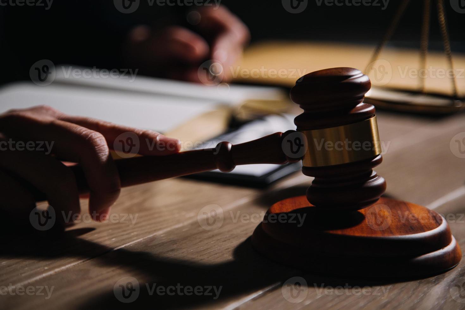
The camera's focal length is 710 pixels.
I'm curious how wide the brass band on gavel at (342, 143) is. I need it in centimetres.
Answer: 1.9 centimetres.
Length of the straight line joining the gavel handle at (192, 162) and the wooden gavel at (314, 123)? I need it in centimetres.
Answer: 7.9 centimetres.
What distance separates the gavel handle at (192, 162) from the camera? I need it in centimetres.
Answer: 40.2 centimetres.
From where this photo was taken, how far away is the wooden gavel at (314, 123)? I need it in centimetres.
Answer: 36.1 centimetres.
